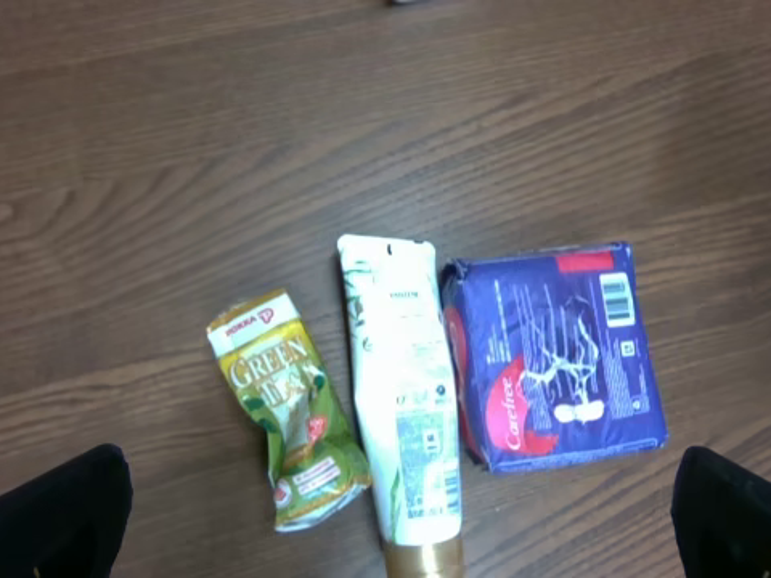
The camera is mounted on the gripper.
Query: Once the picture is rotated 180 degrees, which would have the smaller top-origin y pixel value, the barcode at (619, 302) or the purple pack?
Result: the purple pack
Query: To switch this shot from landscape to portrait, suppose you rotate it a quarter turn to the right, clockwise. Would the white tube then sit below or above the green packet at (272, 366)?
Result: below
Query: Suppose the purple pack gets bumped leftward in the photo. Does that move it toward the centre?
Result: yes
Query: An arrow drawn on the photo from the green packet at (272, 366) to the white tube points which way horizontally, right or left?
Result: right
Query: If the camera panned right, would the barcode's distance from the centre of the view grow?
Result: no
